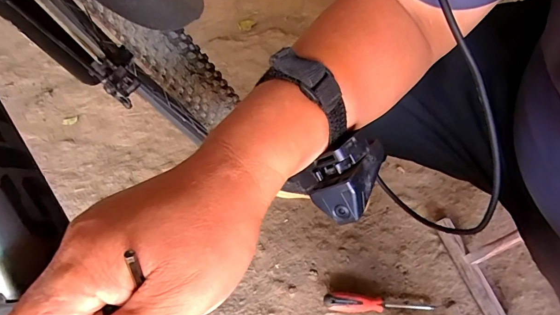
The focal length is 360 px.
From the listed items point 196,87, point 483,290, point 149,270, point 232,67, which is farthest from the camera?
point 232,67

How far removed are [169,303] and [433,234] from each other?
0.716 meters

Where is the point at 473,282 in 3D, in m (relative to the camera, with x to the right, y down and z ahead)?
(0.366, 0.236, 0.678)

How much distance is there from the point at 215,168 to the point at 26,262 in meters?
0.106

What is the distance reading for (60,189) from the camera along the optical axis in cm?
83.6

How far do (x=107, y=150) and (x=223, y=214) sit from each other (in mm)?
835

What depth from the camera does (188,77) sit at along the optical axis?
34.7 cm

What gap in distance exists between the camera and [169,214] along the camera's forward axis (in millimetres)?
158

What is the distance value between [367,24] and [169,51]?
0.178m

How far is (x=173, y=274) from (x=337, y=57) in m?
0.167

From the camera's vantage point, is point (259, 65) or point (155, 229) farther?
point (259, 65)

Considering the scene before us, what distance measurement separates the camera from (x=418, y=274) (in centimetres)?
70.4

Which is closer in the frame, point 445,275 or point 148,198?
point 148,198

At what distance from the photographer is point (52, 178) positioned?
0.850 meters

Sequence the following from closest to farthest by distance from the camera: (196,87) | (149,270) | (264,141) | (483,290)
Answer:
(149,270), (264,141), (196,87), (483,290)

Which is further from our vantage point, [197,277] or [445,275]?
[445,275]

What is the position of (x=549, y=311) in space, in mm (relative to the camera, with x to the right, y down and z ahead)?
(494, 282, 656)

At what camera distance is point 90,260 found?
5.82 inches

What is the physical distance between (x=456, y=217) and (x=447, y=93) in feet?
1.666

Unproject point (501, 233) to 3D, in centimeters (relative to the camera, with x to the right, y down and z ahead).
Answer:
(46.3, 15.9, 75.1)

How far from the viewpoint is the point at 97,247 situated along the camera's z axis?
14.9 cm

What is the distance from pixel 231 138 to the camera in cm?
19.6

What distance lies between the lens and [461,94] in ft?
1.143
